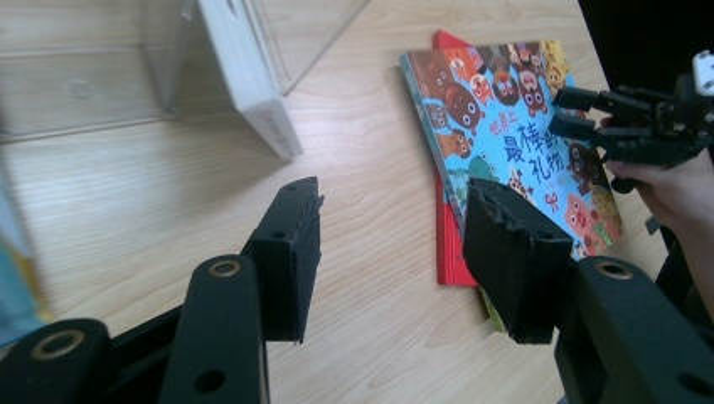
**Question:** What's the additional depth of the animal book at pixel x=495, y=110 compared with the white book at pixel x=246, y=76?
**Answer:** 23.3 cm

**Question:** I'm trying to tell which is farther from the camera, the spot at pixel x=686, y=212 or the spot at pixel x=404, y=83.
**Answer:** The spot at pixel x=686, y=212

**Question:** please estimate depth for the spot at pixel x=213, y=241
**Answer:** 22.7 cm

